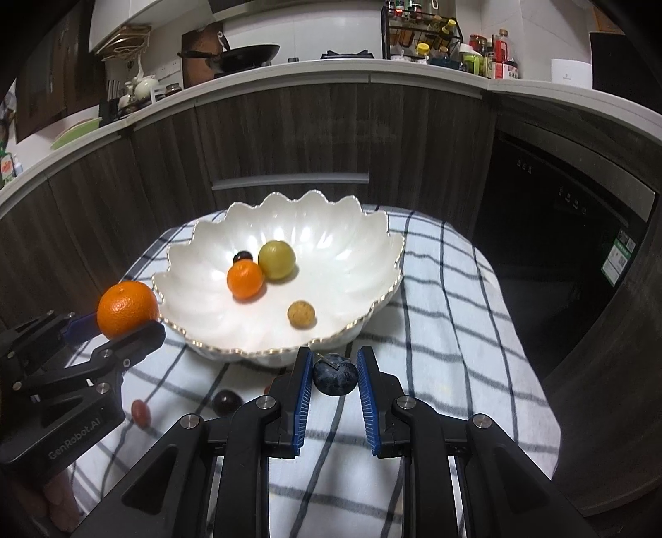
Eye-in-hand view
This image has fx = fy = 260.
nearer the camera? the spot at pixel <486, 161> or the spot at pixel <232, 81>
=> The spot at pixel <232, 81>.
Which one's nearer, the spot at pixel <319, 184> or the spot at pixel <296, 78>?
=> The spot at pixel <296, 78>.
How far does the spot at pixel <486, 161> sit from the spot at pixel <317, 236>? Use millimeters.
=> 676 millimeters.
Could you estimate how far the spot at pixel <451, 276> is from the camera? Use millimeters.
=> 305 millimeters.
